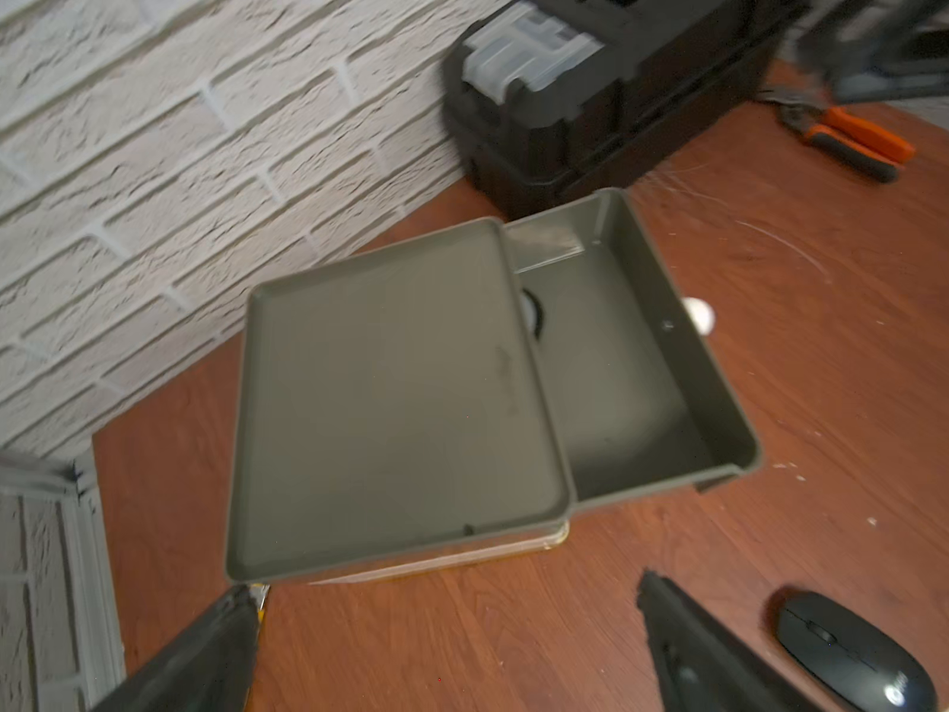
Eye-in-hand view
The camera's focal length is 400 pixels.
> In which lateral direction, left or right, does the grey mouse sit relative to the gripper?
right
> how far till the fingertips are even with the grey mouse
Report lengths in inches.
5
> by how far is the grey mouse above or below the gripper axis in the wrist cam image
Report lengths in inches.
down 9
